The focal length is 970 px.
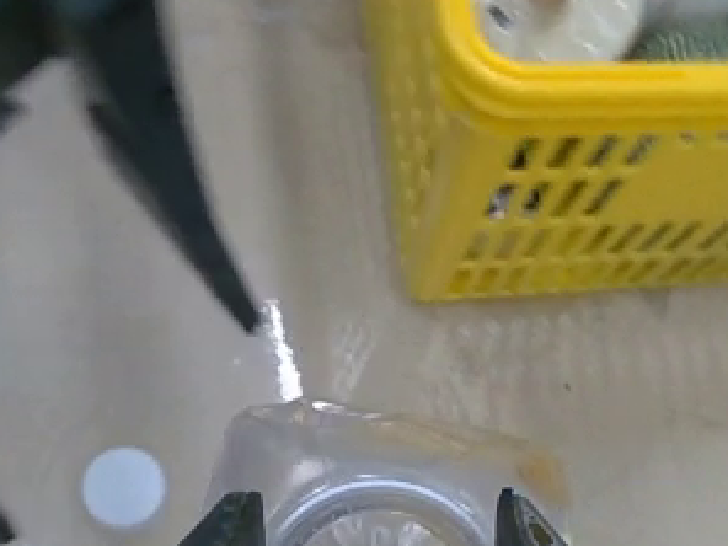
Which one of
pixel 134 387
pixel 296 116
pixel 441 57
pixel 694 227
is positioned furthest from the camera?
pixel 296 116

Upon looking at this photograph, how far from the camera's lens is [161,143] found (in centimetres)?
24.1

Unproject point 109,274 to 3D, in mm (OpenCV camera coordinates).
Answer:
(-133, 2, 514)

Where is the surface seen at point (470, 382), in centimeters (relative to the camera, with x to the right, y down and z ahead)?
(5.7, 5.9, 51.5)

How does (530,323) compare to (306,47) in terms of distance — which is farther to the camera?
(306,47)

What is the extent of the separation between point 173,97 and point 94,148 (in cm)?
32.6

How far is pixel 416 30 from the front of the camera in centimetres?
41.0

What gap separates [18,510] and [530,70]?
31.7cm

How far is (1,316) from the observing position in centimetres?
49.6

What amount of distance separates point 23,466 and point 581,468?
0.929 feet

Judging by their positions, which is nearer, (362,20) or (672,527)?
(672,527)

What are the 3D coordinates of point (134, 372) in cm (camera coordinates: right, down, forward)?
(-11.6, 5.1, 49.2)

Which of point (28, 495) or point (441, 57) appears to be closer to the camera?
point (441, 57)

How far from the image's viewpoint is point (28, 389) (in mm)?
481

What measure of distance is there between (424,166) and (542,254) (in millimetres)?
74

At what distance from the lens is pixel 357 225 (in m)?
0.546

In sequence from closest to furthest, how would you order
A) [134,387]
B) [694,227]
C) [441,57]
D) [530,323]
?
[441,57] < [694,227] < [134,387] < [530,323]

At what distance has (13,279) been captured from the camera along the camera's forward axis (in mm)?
506

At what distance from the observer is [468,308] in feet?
1.750

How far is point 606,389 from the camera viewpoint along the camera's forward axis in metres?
0.524

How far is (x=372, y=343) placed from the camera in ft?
1.696

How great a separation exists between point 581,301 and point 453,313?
7.5 centimetres

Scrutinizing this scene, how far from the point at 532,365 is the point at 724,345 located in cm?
11.7
